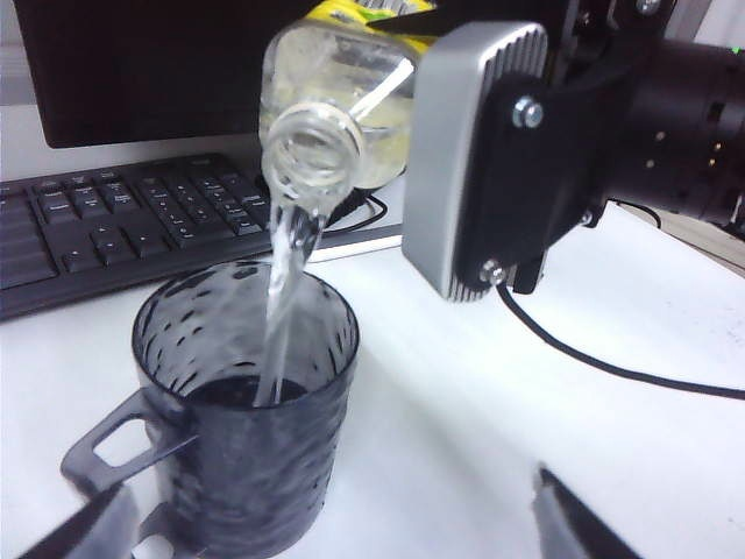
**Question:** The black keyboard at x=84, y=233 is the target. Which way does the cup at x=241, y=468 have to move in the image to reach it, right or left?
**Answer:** left

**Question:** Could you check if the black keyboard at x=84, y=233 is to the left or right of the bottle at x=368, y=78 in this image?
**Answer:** left

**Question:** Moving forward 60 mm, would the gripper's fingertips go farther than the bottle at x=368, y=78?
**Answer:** nope

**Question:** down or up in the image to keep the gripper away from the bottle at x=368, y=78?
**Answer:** down

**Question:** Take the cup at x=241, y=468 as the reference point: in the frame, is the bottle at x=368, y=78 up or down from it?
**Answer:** up

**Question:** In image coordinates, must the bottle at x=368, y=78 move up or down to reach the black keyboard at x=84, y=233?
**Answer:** down

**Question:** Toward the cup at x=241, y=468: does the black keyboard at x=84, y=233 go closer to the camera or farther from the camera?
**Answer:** closer

